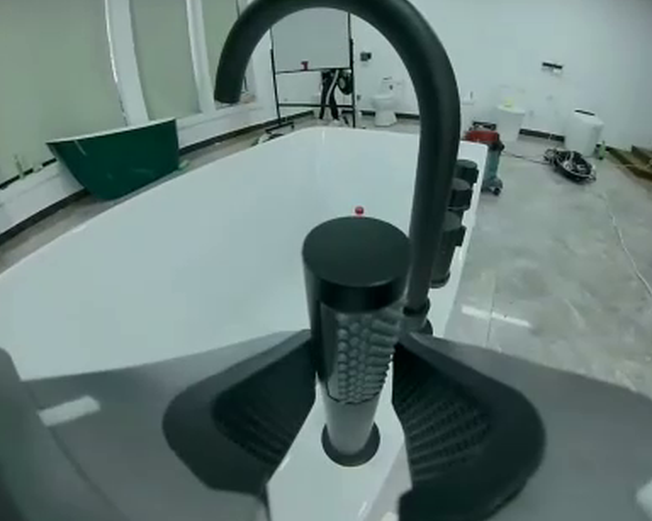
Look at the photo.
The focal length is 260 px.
> Find the distance between the surface at (325, 209) and the surface at (174, 58). (Unit: m)
3.30
> please estimate depth for the surface at (204, 78)
(Unit: m)
2.82
> Can you tell how far the surface at (157, 291) is from the camera in m?
0.68
> Using depth, how far is the surface at (204, 78) from the surface at (157, 291) in m?
3.49
> Is the surface at (146, 73) more in the foreground than the surface at (172, 107)? Reply YES or NO.
YES
> i need the depth for the surface at (325, 209)
(Unit: m)
1.10
